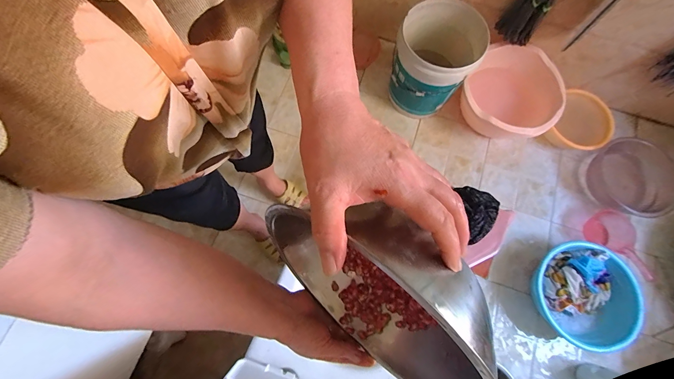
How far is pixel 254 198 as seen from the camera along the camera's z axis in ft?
3.758

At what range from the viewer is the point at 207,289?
277mm

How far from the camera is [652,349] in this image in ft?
3.452

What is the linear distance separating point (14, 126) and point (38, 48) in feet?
0.122

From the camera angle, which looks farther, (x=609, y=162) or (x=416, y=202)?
(x=609, y=162)

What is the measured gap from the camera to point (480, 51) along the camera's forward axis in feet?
3.420

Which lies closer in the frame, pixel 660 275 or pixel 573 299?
pixel 573 299

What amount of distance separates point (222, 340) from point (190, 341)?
0.099m

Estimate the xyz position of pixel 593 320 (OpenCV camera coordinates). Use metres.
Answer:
(0.876, 0.447, 1.033)

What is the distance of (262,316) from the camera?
0.325 metres

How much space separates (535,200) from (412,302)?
1.068m

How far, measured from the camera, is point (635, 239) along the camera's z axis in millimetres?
1099

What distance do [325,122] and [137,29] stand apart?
0.113 meters

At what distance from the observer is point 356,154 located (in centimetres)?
19.7

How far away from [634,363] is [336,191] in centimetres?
145.3

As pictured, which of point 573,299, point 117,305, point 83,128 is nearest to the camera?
point 83,128

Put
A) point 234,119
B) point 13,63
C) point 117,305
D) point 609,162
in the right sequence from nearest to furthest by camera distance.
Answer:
point 13,63, point 117,305, point 234,119, point 609,162

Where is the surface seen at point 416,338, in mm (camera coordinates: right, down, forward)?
(96, 179, 366)

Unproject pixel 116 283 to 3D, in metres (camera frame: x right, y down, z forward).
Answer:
(-0.166, 0.071, 0.227)

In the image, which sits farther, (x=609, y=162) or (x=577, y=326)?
(x=609, y=162)

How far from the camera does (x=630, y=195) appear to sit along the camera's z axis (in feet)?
4.000

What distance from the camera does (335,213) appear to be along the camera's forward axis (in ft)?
0.630

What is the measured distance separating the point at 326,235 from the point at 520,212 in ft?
3.957
